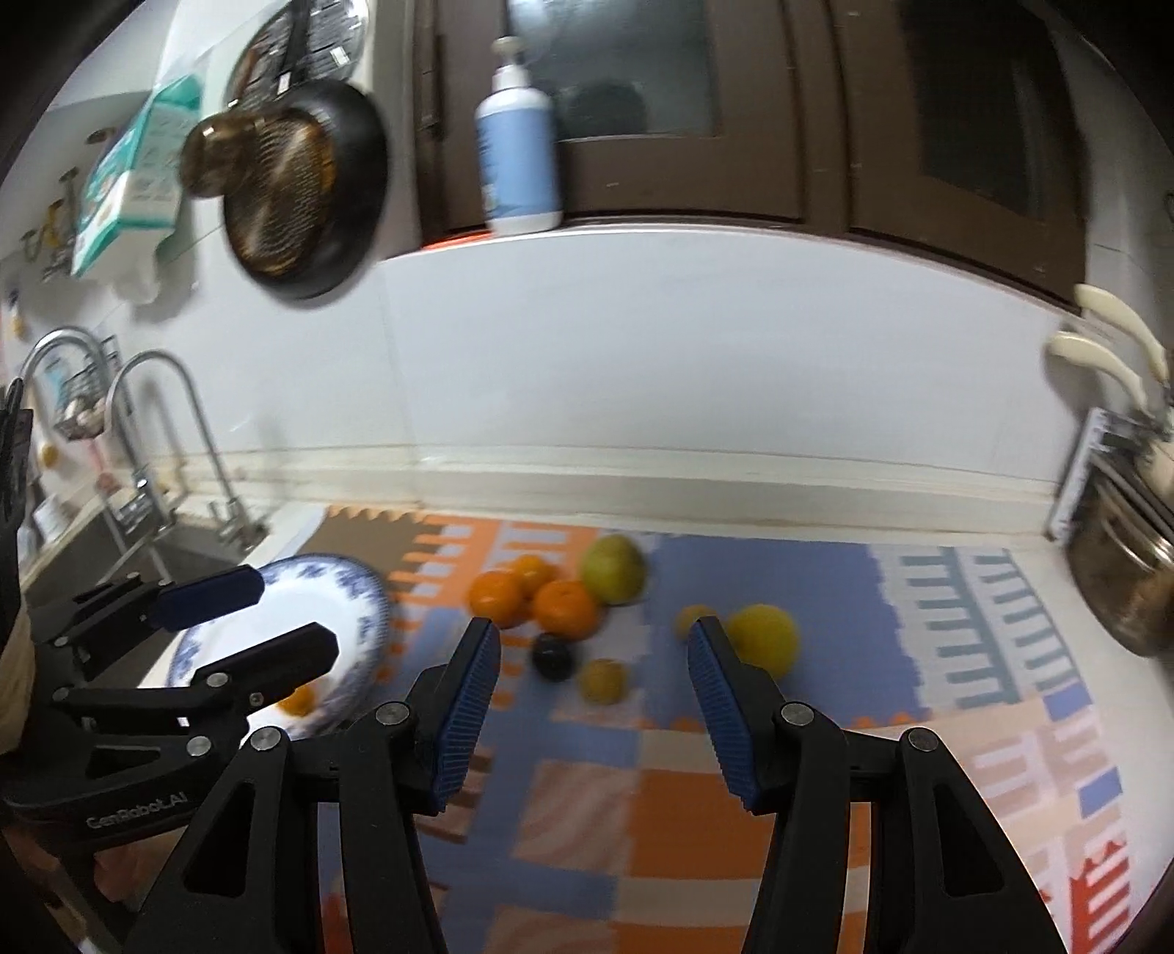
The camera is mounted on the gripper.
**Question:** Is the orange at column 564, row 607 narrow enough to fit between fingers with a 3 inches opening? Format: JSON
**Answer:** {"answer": true}

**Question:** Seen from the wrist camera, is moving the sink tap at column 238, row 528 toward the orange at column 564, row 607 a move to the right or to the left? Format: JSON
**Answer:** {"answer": "right"}

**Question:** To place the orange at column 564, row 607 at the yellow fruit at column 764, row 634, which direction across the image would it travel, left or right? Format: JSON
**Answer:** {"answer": "right"}

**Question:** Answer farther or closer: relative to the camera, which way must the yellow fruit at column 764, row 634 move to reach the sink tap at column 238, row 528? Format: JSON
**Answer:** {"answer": "farther"}

